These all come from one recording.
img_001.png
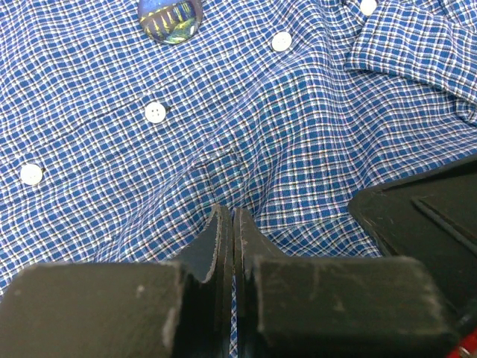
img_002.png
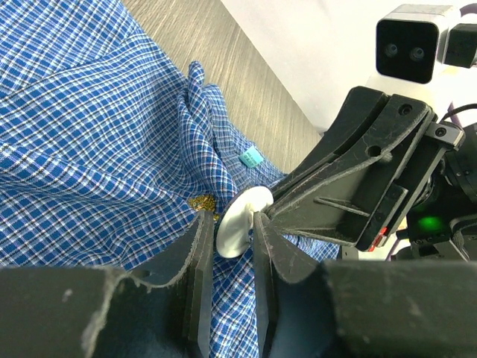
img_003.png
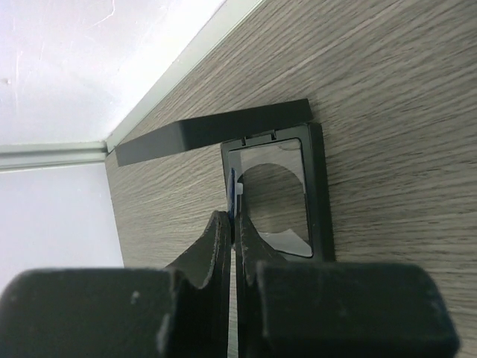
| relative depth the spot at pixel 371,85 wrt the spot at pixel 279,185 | -4.0 cm |
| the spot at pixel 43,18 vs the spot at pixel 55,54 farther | the spot at pixel 55,54 |
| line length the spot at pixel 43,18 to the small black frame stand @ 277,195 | 18.5 cm |
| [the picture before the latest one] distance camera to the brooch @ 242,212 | 14.8 cm |
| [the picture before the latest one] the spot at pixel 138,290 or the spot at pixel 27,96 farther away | the spot at pixel 27,96 |
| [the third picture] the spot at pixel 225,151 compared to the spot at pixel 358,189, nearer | the spot at pixel 358,189 |
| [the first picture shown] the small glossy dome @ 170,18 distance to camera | 19.3 cm |
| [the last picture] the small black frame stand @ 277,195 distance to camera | 15.8 cm |
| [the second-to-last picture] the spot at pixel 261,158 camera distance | 32.1 cm |
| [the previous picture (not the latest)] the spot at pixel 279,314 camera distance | 5.3 cm |
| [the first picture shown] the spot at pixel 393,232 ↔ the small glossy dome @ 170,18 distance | 18.5 cm |
